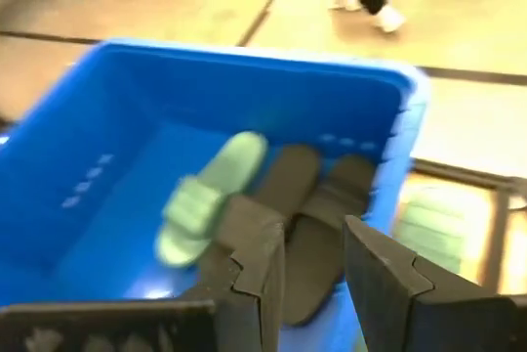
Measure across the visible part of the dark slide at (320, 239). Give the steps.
True size ≈ 25.4 cm
Edges: (290, 325), (350, 155)
Apparent size = √((350 − 290)² + (325 − 155)²) = 180 px
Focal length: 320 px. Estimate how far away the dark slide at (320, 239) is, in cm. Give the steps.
Depth = focal length × true size / apparent size = 320 × 25.4 / 180 = 45.2 cm
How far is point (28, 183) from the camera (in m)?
0.504
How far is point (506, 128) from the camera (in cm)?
143.5
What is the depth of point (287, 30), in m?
2.247
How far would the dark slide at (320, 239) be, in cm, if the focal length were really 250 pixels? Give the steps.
Depth = focal length × true size / apparent size = 250 × 25.4 / 180 = 35.3 cm
